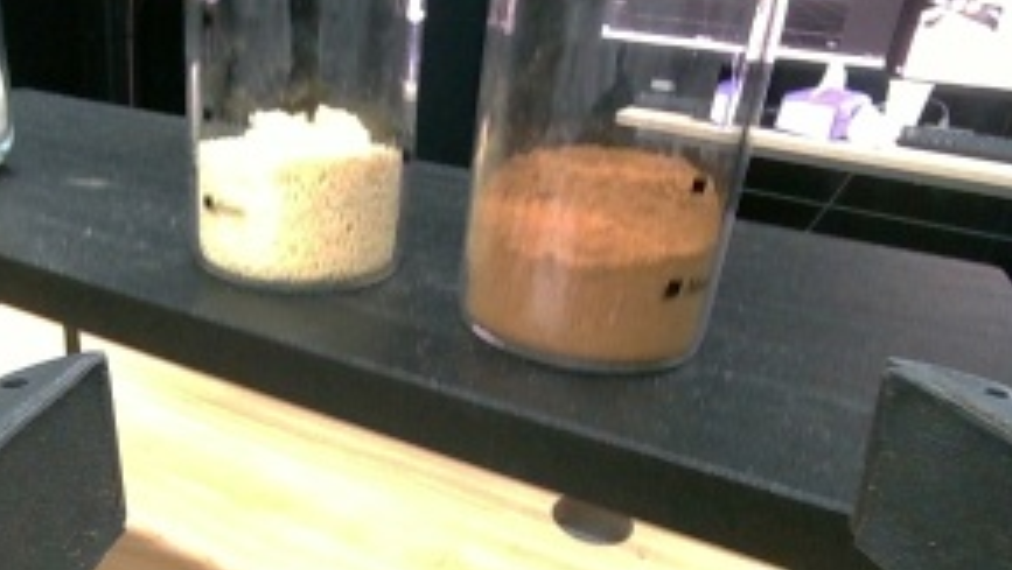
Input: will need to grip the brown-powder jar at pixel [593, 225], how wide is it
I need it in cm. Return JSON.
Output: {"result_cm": 5.1}
